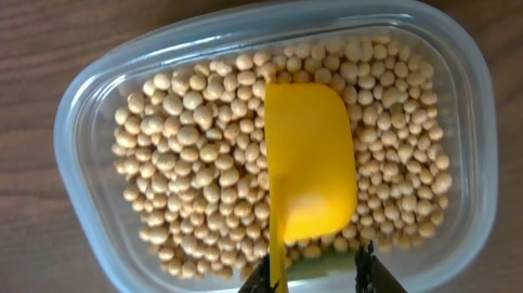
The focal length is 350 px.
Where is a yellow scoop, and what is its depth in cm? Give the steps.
Position in the image: (305, 117)
Edge pixels: (270, 192), (355, 189)
Size in the image = √((355 − 270)² + (192 − 189)²) = 85 px
Actual size ≈ 3.3 cm
Distance from the camera = focal length × actual size ÷ size in the image = 350 × 3.3 ÷ 85 = 13.6 cm
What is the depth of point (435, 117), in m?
0.144
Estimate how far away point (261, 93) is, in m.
0.139
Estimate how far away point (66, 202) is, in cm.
21.7
